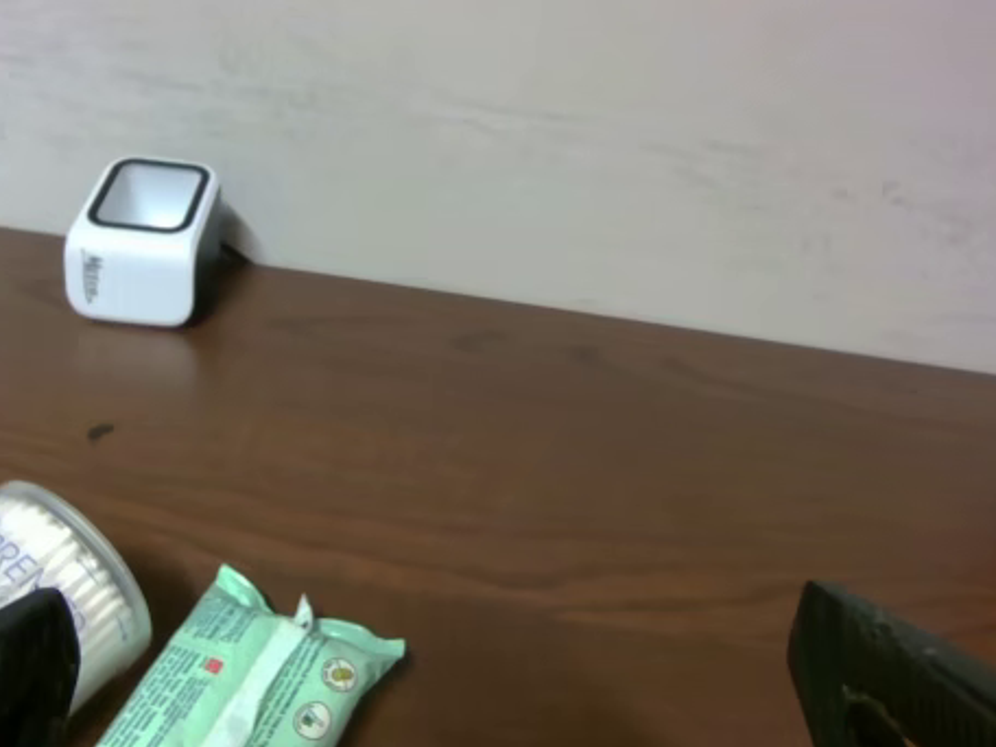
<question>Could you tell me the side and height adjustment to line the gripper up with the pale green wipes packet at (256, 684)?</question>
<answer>Pointing the fingers straight at the pale green wipes packet at (256, 684) calls for a shift of 5.6 cm to the left and 11.6 cm down.</answer>
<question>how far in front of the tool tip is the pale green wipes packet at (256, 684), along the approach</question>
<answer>The gripper's remaining advance to be level with the pale green wipes packet at (256, 684) is 10.1 cm.</answer>
